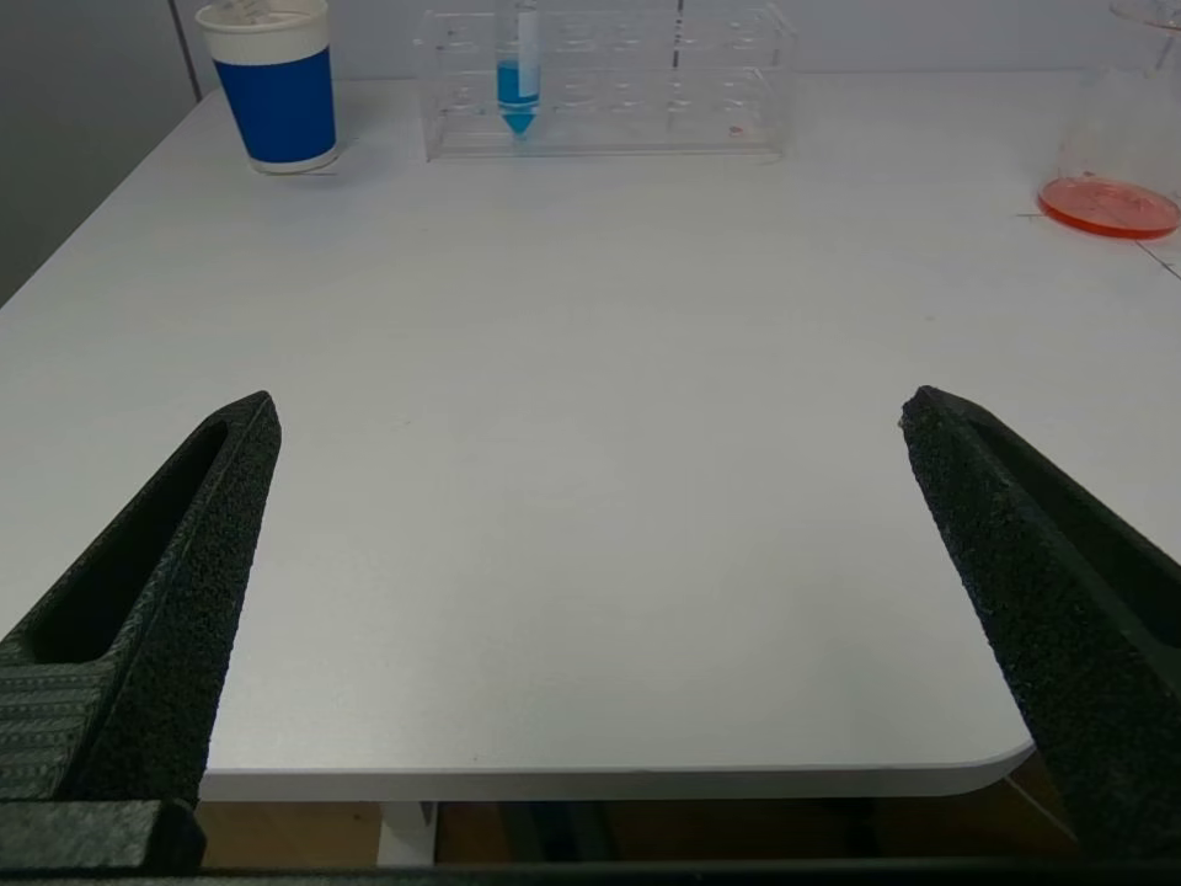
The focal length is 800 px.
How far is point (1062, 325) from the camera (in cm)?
37.0
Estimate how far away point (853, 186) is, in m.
0.489
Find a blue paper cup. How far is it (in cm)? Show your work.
Pixel: (276, 94)
Endpoints: (224, 89), (330, 82)
Size in pixels = √((330 − 224)² + (89 − 82)²) = 106 px
True size ≈ 6.4 cm
Distance from the camera = focal length × true size ÷ size in pixels = 800 × 6.4 ÷ 106 = 48.3 cm
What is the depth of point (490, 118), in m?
0.542
